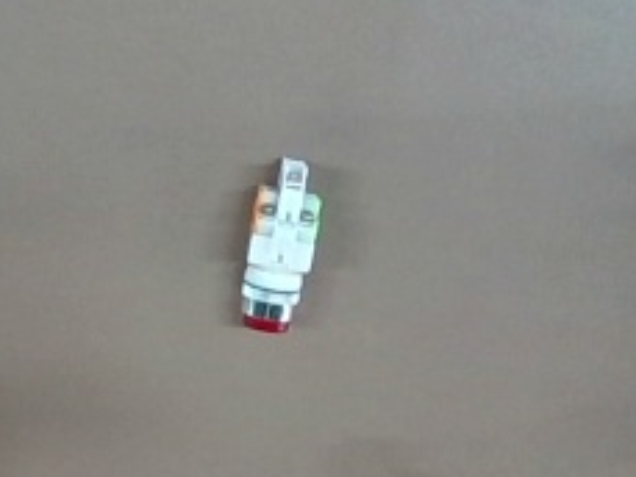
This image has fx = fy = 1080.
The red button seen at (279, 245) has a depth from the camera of 50 cm.
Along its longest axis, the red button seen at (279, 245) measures 8 cm.
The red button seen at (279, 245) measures 3 cm across.
